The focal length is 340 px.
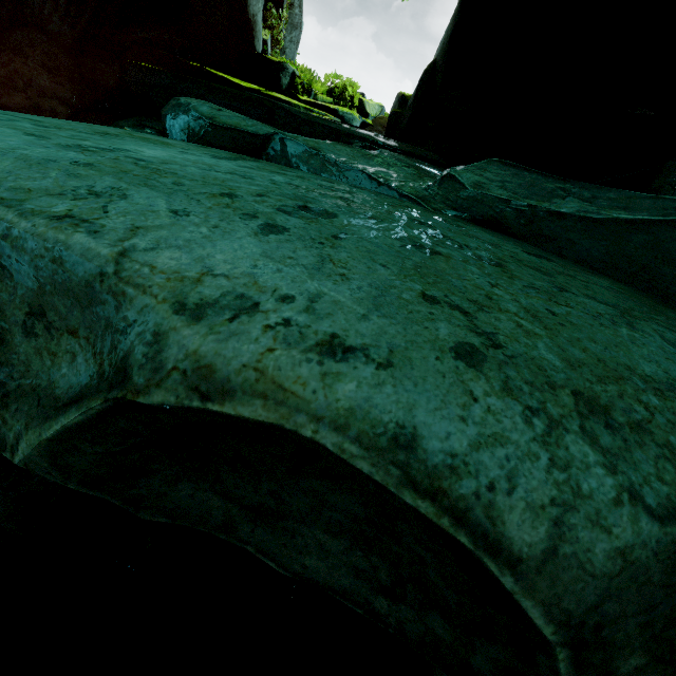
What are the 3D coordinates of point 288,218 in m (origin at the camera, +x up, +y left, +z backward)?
(0.45, 0.18, -1.27)

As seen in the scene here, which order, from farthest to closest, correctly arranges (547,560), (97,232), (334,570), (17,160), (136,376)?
(17,160) → (334,570) → (97,232) → (136,376) → (547,560)

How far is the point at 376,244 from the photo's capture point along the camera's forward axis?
4.03 feet

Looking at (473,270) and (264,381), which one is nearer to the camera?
(264,381)

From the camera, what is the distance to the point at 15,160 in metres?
1.20

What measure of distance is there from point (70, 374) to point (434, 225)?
5.66ft

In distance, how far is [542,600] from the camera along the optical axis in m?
0.61

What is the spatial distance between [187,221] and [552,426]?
1.13 metres

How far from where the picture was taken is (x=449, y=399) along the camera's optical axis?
716mm

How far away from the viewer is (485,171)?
9.09 ft

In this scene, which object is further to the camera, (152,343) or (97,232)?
(97,232)

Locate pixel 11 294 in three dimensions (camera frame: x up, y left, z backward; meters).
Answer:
(0.12, 0.93, -0.96)

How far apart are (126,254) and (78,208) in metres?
0.29

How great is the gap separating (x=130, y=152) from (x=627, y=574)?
237 cm

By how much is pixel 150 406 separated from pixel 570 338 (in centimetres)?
113

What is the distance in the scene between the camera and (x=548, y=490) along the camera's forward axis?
646mm

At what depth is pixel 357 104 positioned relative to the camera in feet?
41.4

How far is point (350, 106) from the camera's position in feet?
43.8

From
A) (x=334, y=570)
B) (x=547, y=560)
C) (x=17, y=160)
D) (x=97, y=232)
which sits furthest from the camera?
(x=17, y=160)

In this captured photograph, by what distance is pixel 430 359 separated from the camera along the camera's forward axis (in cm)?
78

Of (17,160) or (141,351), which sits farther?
(17,160)

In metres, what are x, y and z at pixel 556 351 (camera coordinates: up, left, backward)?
(-0.04, -0.59, -0.91)

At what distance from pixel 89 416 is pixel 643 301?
2290mm
